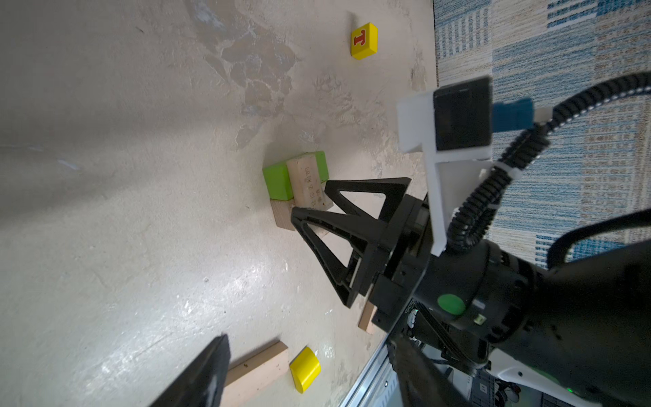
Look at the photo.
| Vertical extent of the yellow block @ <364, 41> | 3.0 cm |
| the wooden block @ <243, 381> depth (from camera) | 20.4 cm |
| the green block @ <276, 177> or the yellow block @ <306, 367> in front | the green block |
